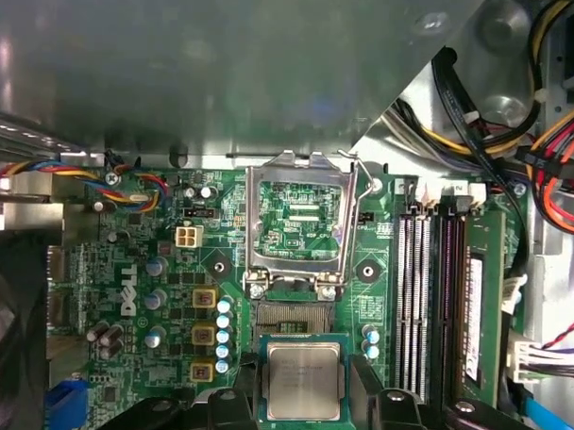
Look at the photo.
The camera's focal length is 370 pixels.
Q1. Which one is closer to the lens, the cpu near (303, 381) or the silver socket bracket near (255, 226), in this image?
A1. cpu

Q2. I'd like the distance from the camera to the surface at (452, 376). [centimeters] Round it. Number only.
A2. 18

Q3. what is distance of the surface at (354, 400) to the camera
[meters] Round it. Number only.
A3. 0.14

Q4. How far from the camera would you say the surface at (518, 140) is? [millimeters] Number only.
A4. 178

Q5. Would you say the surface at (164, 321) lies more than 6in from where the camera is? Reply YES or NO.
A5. YES.

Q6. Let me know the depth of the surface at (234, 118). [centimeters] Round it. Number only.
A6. 12

